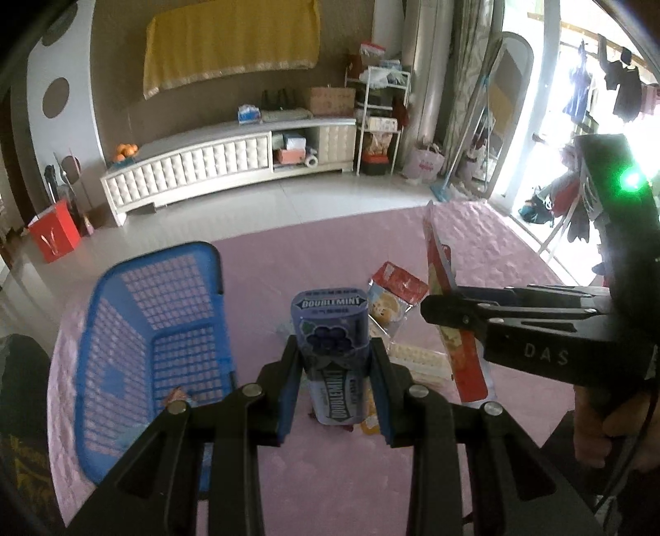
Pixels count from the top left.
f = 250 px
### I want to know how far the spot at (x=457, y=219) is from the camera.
Estimated at 0.576 m.

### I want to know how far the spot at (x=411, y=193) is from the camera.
About 1.605 m.

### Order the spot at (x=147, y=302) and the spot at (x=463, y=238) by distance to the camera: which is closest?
Closer: the spot at (x=147, y=302)

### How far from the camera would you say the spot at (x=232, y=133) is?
It's 1.207 m away.

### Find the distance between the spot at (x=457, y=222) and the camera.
It's about 0.570 m away.

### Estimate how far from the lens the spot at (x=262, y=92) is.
Roughly 1.321 m from the viewpoint.

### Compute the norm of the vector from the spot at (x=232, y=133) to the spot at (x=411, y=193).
They're about 1.212 m apart.

